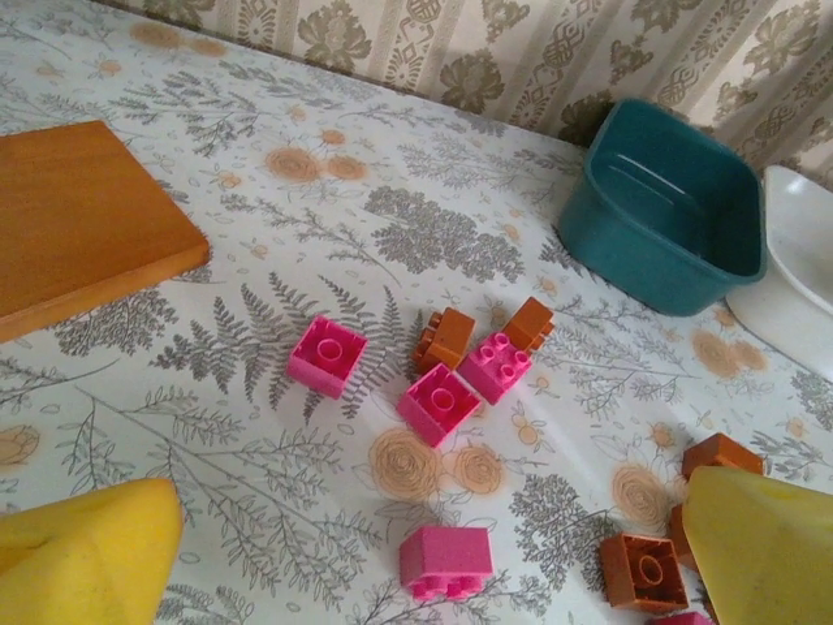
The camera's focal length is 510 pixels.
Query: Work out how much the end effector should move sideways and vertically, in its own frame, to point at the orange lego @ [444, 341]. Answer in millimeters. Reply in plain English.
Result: In the end effector's frame, pointing the fingers straight at the orange lego @ [444, 341] calls for a shift of 11 mm to the right and 66 mm down.
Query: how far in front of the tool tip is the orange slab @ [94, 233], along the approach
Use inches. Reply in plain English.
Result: In the gripper's forward direction, the gap from the tips to the orange slab @ [94, 233] measures 7.4 in.
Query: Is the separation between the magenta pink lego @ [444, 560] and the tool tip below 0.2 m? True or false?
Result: True
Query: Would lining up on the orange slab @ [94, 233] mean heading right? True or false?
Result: False
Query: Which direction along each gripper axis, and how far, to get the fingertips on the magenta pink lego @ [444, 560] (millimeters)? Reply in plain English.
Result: Using the gripper's own axes, the move from the fingertips to the magenta pink lego @ [444, 560] is 8 mm to the right, 112 mm down and 74 mm forward.
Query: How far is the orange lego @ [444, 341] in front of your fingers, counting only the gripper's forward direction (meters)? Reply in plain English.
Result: The gripper's remaining advance to be level with the orange lego @ [444, 341] is 0.178 m.
